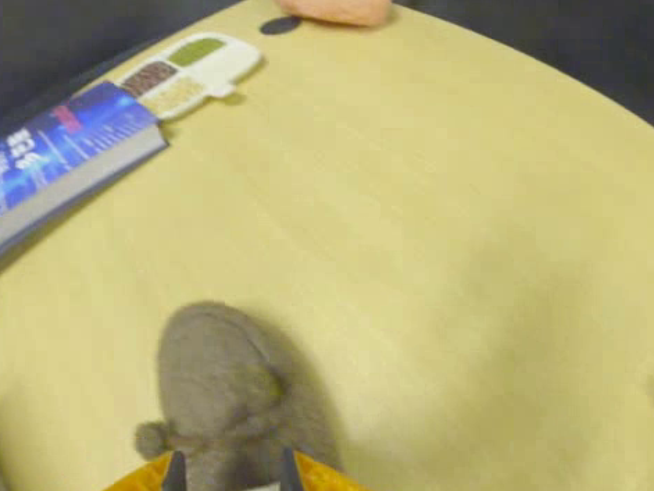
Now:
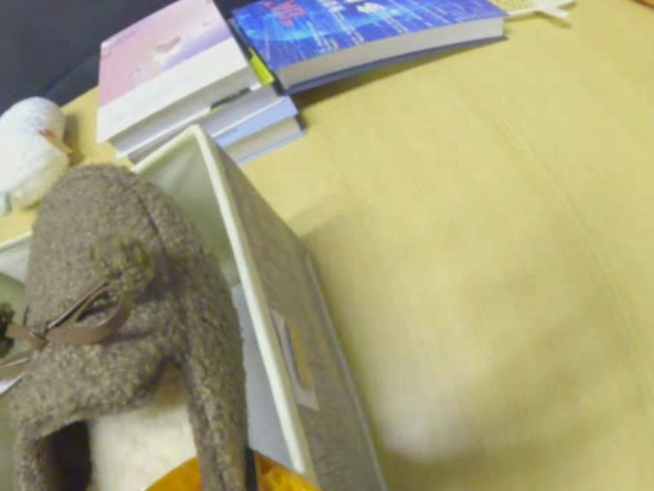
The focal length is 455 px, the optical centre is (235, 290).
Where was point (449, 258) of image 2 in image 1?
[83, 427]
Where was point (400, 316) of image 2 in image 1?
[52, 489]
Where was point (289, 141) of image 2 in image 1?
out of view
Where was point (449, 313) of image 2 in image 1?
[88, 483]
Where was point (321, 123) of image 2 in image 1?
out of view
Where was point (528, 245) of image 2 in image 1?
[152, 401]
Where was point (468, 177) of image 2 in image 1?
[100, 335]
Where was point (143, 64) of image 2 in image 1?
out of view
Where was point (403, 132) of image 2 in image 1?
[53, 296]
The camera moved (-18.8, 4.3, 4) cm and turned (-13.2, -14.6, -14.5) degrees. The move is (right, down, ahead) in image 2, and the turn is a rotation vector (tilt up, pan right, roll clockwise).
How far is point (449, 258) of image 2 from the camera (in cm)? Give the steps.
Same point in image 1: (83, 427)
Lens distortion: too large to triangulate
Depth: about 28.7 cm
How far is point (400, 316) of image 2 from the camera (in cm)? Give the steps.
Same point in image 1: (52, 489)
Lens distortion: too large to triangulate
Depth: about 28.6 cm
